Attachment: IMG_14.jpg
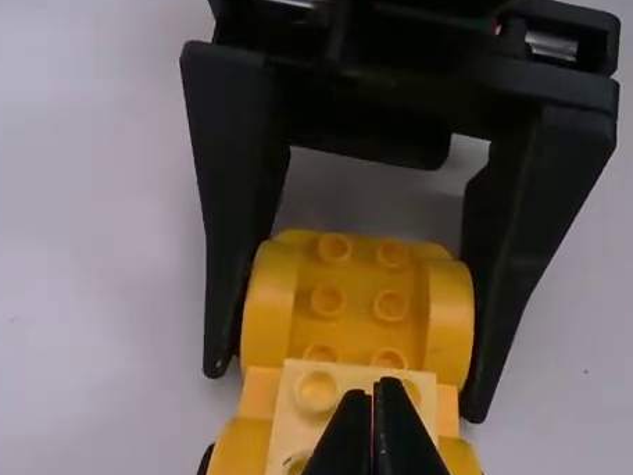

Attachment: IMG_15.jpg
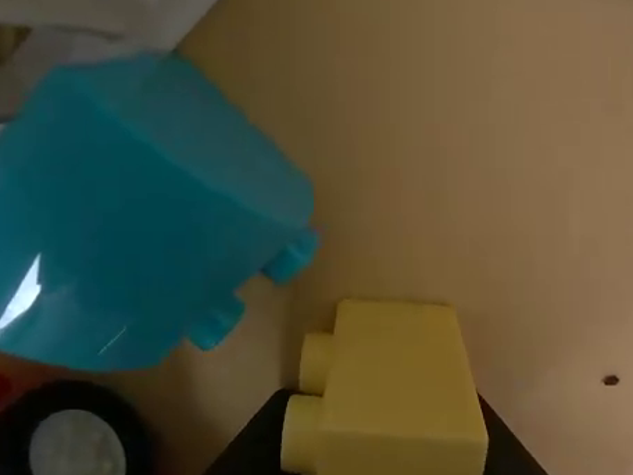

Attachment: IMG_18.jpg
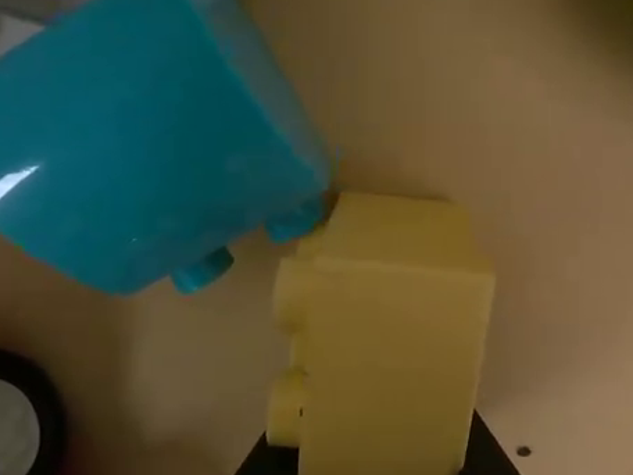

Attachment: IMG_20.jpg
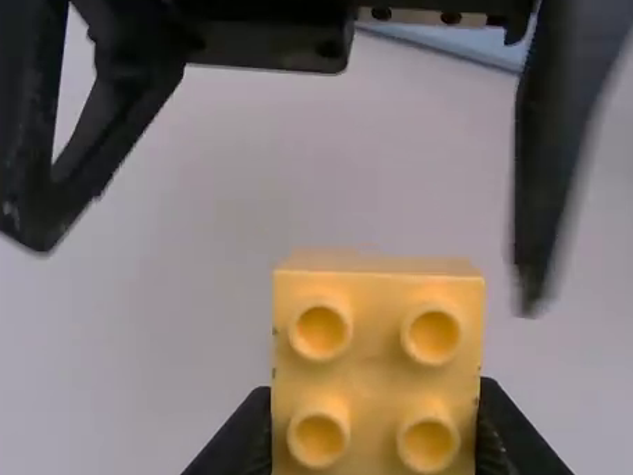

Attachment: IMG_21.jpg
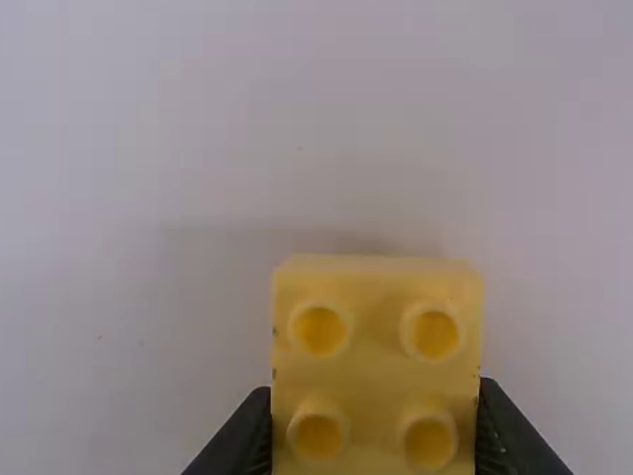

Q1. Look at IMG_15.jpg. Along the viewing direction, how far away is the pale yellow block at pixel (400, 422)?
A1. about 2.5 inches

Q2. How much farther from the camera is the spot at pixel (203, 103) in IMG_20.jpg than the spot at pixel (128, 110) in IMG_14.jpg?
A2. 7.0 inches

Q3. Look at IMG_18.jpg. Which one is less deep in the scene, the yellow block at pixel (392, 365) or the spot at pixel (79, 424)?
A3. the yellow block at pixel (392, 365)

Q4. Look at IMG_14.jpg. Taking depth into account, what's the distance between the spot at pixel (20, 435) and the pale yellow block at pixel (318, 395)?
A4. about 3.2 inches

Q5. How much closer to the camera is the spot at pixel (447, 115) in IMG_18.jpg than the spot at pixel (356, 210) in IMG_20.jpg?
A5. 10.6 inches

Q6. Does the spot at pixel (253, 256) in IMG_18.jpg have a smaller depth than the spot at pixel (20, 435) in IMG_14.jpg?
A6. yes

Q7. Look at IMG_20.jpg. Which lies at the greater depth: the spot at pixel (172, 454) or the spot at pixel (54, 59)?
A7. the spot at pixel (172, 454)

